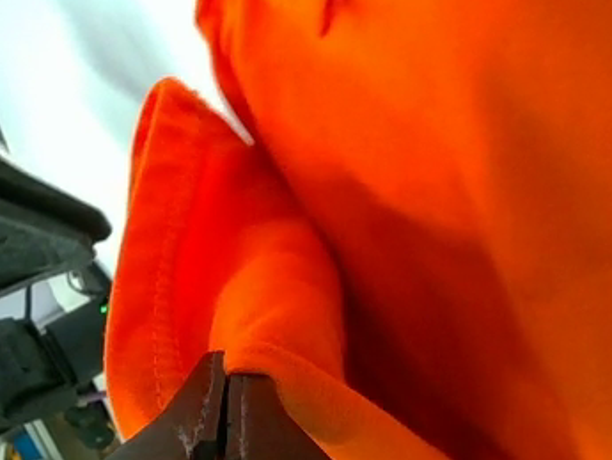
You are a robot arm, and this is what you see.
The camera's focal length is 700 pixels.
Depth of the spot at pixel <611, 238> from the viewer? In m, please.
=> It's 0.14 m away.
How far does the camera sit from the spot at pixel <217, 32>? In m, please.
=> The camera is 0.21 m from the spot at pixel <217, 32>.
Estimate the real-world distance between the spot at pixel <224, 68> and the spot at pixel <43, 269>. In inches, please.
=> That's roughly 5 in.
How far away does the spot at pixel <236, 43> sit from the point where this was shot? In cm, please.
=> The spot at pixel <236, 43> sits about 20 cm away.
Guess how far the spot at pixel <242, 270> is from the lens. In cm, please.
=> That's 18 cm.
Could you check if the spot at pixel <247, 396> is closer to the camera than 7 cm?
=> no
